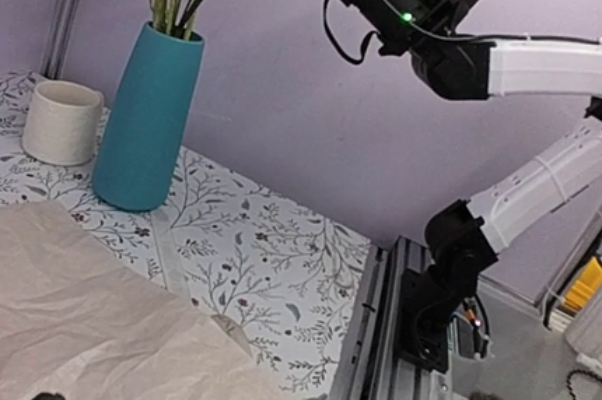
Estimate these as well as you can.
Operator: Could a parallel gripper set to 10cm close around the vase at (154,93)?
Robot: yes
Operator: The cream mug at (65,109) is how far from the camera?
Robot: I'd say 54.4cm.
